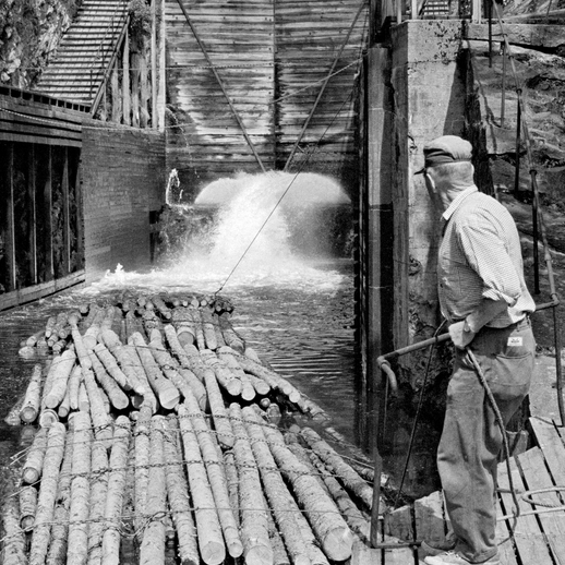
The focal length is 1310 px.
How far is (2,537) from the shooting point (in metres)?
9.12

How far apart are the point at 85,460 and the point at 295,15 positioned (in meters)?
30.1

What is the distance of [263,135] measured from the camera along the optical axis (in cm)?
3807

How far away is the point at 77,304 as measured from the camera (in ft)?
79.3

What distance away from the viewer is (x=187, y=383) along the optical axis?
1329cm

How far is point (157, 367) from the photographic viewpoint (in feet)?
46.7

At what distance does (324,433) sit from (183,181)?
82.4 ft

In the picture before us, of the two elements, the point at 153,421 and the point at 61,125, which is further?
the point at 61,125

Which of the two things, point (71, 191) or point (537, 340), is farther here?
point (71, 191)

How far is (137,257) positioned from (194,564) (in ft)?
78.1

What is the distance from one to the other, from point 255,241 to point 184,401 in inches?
762

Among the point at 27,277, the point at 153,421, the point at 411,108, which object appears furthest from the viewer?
the point at 27,277

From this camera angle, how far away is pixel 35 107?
24.3 meters

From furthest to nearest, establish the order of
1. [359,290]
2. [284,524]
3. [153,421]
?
[359,290] → [153,421] → [284,524]

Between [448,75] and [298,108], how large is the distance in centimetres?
2459

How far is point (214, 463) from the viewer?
1008 centimetres

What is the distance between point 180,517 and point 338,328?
12.5m

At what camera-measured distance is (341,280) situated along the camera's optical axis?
28.3m

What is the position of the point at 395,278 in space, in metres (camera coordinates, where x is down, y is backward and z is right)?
(-0.04, -14.44, 1.23)

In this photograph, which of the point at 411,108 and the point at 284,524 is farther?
the point at 411,108

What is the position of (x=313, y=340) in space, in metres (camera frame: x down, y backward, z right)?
(0.87, -19.77, 0.46)

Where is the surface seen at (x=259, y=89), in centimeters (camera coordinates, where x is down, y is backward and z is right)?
(-567, -3859, -69)

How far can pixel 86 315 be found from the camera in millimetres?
19864
